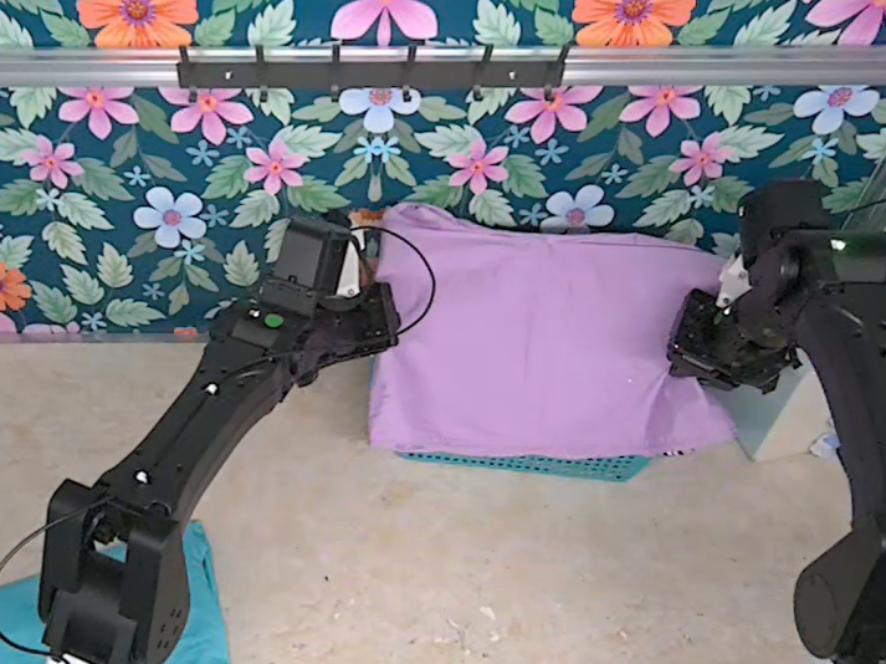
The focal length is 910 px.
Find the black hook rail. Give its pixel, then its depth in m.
(261, 73), 0.943 m
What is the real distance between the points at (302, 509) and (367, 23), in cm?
53.2
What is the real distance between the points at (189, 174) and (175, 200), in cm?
4.1
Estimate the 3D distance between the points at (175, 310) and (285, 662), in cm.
52.2
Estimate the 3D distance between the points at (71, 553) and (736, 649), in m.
0.703
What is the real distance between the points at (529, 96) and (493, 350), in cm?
28.7
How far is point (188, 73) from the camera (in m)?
0.939
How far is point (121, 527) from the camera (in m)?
0.646
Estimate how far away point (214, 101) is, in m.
1.005
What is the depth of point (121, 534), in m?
0.653
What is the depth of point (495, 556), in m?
1.021
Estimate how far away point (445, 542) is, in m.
1.040
